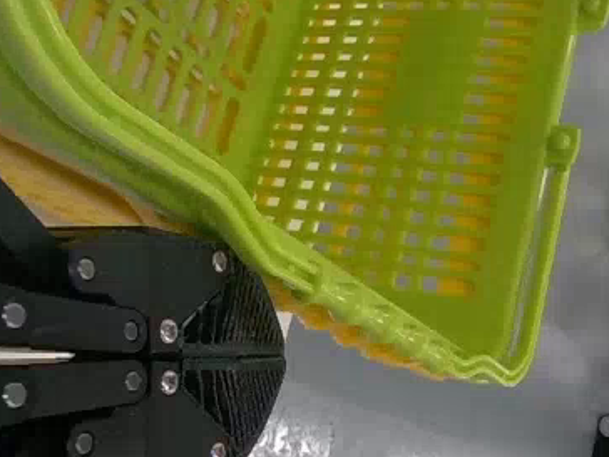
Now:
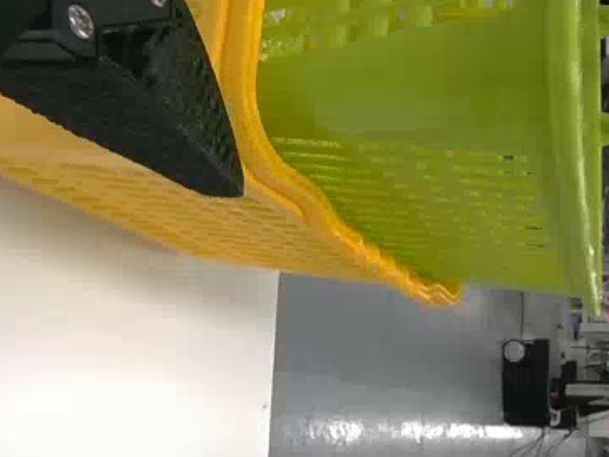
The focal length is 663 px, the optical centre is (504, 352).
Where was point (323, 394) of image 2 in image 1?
[398, 436]
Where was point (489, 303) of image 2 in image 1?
[592, 372]
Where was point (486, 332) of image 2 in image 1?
[582, 401]
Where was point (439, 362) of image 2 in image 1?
[527, 424]
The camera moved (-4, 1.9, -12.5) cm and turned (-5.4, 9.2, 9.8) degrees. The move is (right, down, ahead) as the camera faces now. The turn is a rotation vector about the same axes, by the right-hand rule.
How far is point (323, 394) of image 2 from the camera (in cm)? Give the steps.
Same point in image 1: (398, 436)
Lens distortion: small
Corrected for the turn = (398, 436) rotated by (5.4, -9.2, -9.8) degrees = (298, 402)
Shift in x = 298 - 323 = -25 px
Pixels from centre = 298 - 504 = -206 px
Depth = (focal length * move right - pixels from centre * move ahead) / shift = (663 * (-4) - (-206) * (-12.5)) / (-25) = (-2652 - 2575) / (-25) = -5227 / (-25) = 209.1 cm
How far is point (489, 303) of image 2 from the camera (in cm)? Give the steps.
Same point in image 1: (592, 372)
Lens distortion: small
Corrected for the turn = (592, 372) rotated by (5.4, -9.2, -9.8) degrees = (482, 304)
Shift in x = 482 - 489 = -7 px, too small to triangulate
Depth: about 420.8 cm
